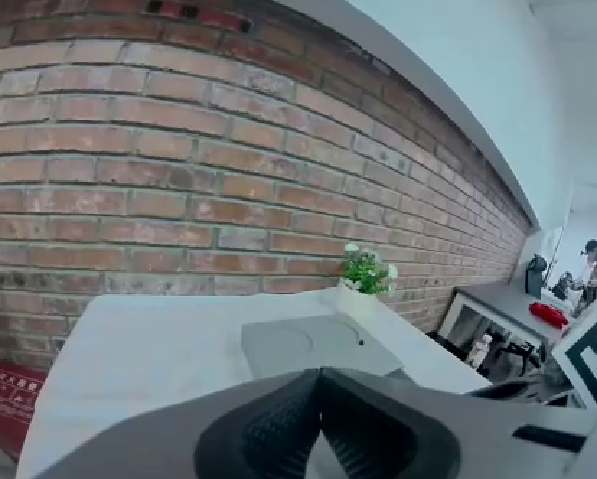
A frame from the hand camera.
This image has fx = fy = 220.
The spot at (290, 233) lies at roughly 54.7 cm from the camera.
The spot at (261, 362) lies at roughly 27.9 cm from the camera.
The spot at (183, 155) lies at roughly 40.4 cm from the camera.
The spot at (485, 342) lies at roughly 70.7 cm from the camera.
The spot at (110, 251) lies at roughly 38.1 cm from the camera.
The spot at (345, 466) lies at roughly 6.8 cm from the camera.
